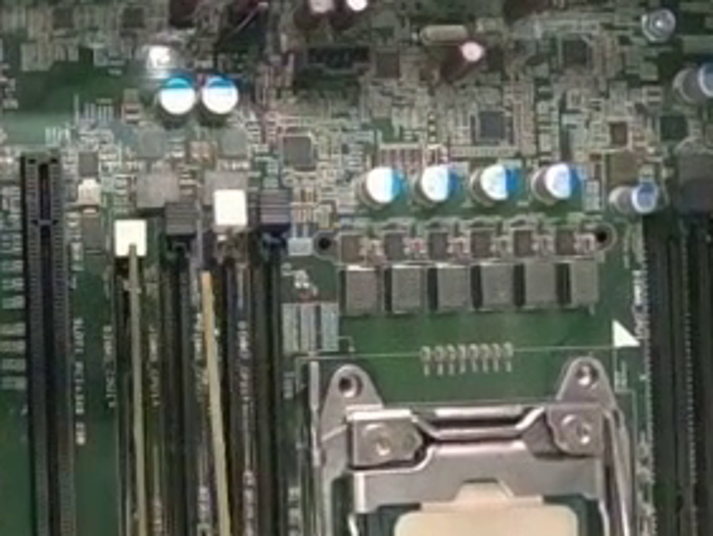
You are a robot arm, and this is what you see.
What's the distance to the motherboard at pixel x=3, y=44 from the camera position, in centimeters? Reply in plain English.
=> About 21.5 cm from the camera.
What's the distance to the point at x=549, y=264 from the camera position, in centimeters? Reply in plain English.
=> About 23.8 cm from the camera.
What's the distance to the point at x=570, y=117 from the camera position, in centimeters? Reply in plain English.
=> About 24.7 cm from the camera.
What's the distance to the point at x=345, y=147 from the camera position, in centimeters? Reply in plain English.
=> About 23.3 cm from the camera.
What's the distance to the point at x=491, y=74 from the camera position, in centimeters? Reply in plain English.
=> About 24.3 cm from the camera.
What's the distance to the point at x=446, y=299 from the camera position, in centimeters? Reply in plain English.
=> About 23.3 cm from the camera.
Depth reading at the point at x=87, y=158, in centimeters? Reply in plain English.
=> It's roughly 21.8 cm from the lens.
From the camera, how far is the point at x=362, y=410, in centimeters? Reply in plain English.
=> The camera is 23.0 cm from the point at x=362, y=410.
